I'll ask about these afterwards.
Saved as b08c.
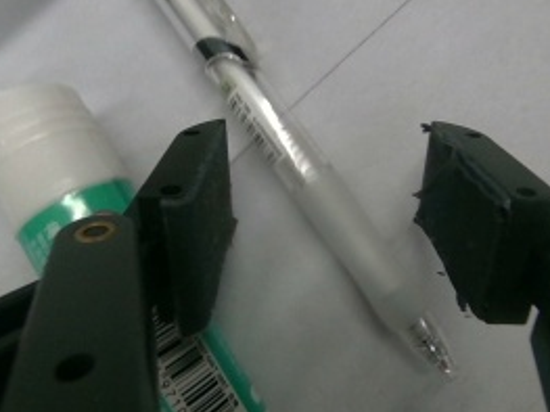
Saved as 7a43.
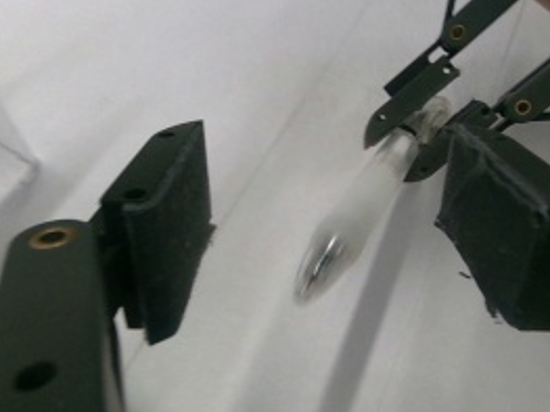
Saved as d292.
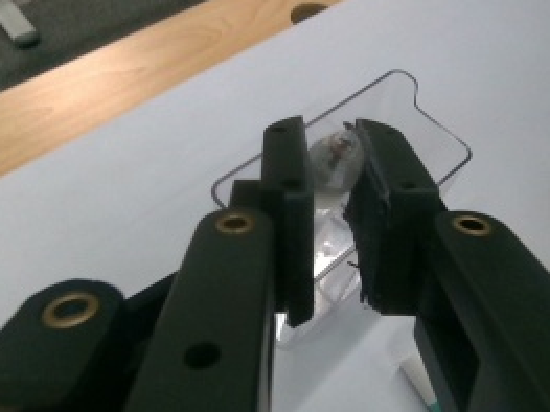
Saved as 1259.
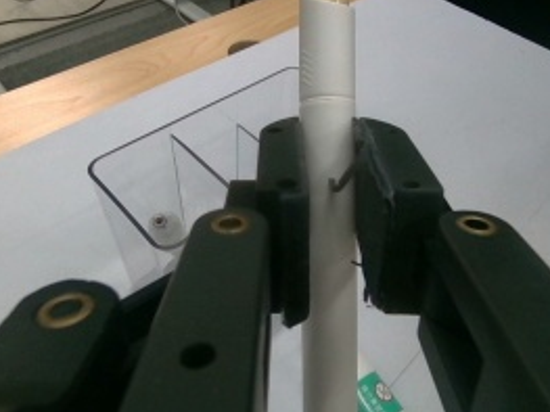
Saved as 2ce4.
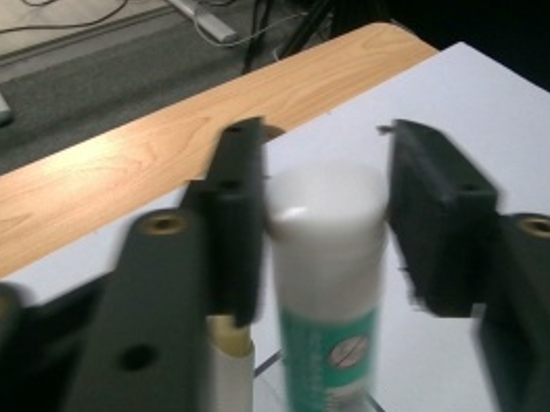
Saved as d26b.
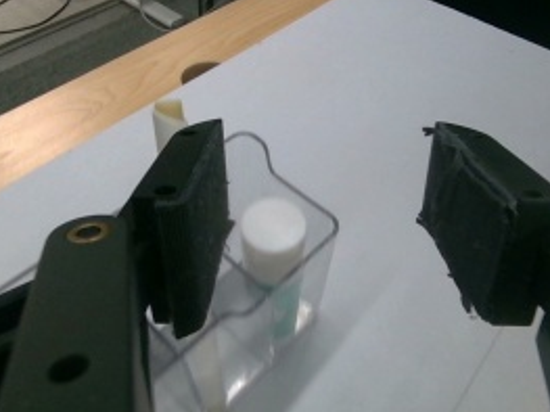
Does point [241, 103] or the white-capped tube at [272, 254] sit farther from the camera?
Point [241, 103].
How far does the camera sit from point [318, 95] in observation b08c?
About 0.116 m.
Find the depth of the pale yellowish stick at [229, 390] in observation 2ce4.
About 0.101 m.
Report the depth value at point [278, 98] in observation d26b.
About 0.376 m.
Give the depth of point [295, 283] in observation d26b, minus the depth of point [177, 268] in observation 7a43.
0.097 m.
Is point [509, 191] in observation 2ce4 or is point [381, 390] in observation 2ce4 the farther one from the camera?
Point [509, 191] in observation 2ce4.
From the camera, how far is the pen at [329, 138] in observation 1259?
About 0.103 m.
